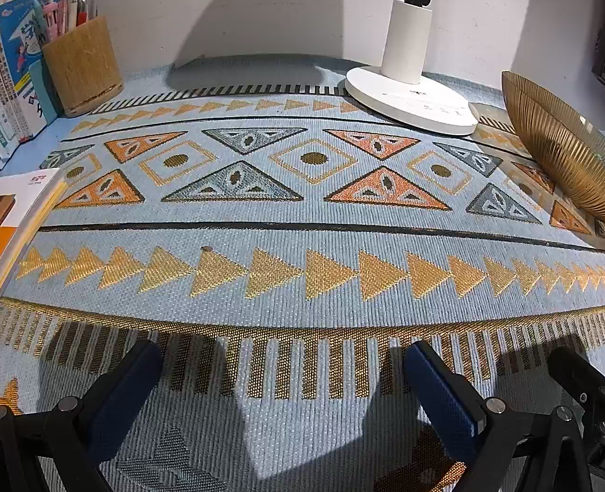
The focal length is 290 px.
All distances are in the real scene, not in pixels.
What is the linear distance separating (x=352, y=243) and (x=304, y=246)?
0.025m

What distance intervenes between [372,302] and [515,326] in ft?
0.286

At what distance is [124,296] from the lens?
0.121 metres

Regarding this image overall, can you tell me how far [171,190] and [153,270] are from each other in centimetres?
6.2

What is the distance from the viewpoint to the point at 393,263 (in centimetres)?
14.4

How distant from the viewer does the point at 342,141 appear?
215mm

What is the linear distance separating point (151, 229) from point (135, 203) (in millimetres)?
30

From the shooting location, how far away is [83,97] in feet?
0.839

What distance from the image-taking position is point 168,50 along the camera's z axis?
31.0cm

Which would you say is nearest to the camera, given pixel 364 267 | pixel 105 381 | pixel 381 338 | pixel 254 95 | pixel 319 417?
pixel 105 381

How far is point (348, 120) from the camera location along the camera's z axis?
241 mm

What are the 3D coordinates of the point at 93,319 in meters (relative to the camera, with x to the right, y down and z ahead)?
(-0.101, 0.035, 0.111)

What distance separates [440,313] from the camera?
127 mm

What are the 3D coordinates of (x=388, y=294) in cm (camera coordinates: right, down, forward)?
(4.1, 2.3, 13.2)

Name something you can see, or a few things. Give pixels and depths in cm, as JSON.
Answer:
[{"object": "woven pen holder", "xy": [83, 68], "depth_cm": 22.9}]

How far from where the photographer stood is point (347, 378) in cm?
10.7

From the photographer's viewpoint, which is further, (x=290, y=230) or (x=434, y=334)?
(x=290, y=230)

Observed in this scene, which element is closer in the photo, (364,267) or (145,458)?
(145,458)
